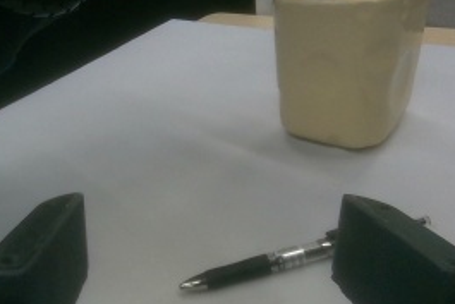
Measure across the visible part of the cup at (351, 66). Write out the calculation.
Real size ≈ 9.6 cm
Opposite edges: (277, 66), (416, 66)
Size in the image = 416 − 277 = 139 px
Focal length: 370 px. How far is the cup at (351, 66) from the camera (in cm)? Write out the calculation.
Depth = focal length × real size ÷ size in the image = 370 × 9.6 ÷ 139 = 25.6 cm
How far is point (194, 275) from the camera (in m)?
0.232
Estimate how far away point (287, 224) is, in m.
0.246
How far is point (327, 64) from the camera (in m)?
0.247
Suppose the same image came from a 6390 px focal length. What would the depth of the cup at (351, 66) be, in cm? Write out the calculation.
Depth = focal length × real size ÷ size in the image = 6390 × 9.6 ÷ 139 = 441.3 cm
